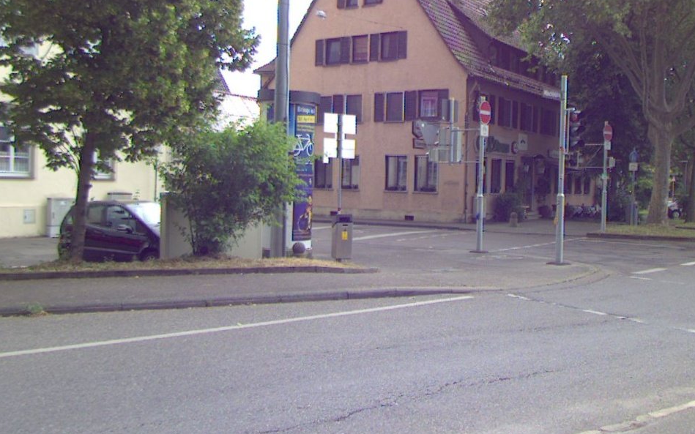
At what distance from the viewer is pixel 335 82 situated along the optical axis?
36.1m

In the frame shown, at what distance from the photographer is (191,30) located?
11.4 m

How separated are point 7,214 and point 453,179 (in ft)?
59.3

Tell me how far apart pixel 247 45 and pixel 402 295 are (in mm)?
4687

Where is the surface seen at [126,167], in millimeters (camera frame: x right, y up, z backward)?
(-7685, 1653, -25588)

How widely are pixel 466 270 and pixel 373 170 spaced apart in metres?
21.8

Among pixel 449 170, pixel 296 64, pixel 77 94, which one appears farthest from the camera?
pixel 296 64

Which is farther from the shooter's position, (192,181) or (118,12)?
(192,181)

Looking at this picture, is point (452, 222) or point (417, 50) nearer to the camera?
point (452, 222)

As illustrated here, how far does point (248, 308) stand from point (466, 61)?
25.5m

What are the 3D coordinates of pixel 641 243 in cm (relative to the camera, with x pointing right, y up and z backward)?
(901, -77, -2164)

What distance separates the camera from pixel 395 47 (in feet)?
111

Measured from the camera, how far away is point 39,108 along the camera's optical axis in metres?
11.3

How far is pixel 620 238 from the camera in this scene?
23.3m

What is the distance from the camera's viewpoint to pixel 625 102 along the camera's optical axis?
37.2m

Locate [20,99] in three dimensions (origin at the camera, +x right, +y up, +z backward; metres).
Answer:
(-5.62, 1.97, -12.72)

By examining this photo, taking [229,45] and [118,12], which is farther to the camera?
[229,45]

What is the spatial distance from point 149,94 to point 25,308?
10.6 feet

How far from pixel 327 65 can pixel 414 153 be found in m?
6.60

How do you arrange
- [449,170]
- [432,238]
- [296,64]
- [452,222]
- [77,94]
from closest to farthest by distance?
[77,94], [432,238], [452,222], [449,170], [296,64]

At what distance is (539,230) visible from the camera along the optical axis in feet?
86.4

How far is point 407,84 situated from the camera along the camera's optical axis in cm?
3361

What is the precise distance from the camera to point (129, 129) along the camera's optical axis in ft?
38.3
